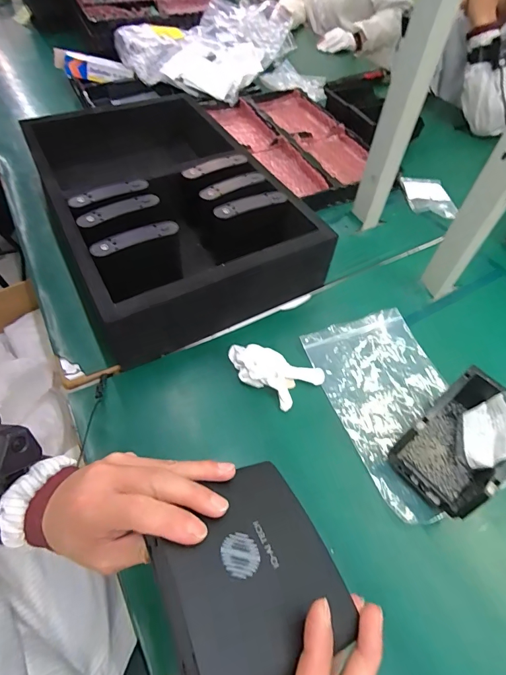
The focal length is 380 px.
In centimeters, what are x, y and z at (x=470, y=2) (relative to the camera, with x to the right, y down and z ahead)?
(52.2, -81.2, 89.5)

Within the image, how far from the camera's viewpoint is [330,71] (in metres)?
1.45

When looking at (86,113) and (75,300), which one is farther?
(86,113)

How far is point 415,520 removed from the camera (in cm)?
45.7

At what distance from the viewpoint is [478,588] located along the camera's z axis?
0.43 m

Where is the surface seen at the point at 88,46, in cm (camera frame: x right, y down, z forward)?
(-53.2, -93.8, 115.8)

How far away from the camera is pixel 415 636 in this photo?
414 millimetres

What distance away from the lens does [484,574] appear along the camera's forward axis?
0.44 meters

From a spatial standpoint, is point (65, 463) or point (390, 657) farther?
point (390, 657)

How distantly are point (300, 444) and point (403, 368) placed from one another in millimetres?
205

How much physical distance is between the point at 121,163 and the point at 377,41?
3.967 ft

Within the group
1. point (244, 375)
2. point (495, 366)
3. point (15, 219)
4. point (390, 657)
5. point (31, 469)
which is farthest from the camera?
point (15, 219)

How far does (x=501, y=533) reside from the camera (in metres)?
0.47

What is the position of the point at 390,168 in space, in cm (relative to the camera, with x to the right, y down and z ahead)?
(24.0, -30.3, 66.5)

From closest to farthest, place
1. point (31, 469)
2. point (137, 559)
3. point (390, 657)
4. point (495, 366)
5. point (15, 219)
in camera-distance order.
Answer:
point (137, 559) → point (31, 469) → point (390, 657) → point (495, 366) → point (15, 219)

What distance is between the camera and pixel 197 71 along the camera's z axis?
3.399 ft

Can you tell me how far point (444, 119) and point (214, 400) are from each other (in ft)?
3.80

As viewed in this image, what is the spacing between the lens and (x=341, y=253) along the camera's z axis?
718 mm

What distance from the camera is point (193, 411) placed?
53.3 centimetres

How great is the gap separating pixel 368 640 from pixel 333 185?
76.9 cm

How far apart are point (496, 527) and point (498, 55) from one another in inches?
40.47

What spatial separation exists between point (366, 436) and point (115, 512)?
36.6cm

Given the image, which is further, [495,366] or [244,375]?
[495,366]
